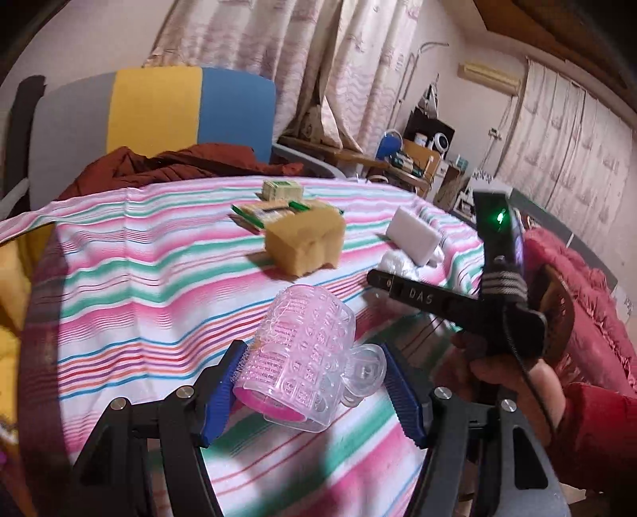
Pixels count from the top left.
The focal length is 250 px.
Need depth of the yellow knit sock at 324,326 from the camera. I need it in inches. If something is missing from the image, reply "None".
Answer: None
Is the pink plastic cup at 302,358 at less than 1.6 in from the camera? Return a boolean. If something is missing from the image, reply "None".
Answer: False
